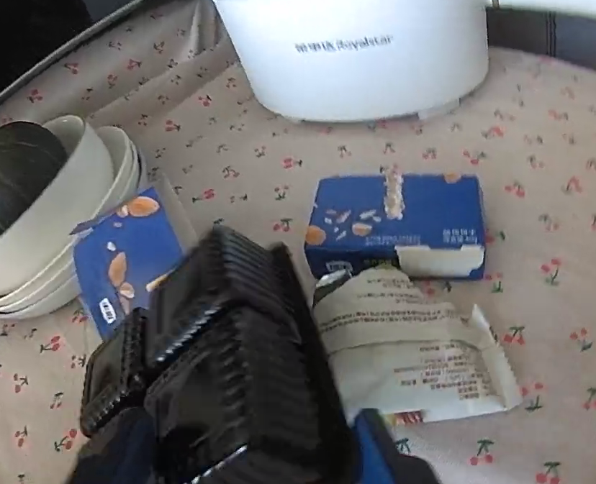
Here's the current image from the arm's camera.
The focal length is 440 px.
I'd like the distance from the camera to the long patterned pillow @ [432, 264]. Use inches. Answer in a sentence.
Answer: There isn't a long patterned pillow in this view.
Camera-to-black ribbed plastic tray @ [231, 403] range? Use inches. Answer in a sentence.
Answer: Looking through the camera, the black ribbed plastic tray @ [231, 403] is about 4.5 inches away.
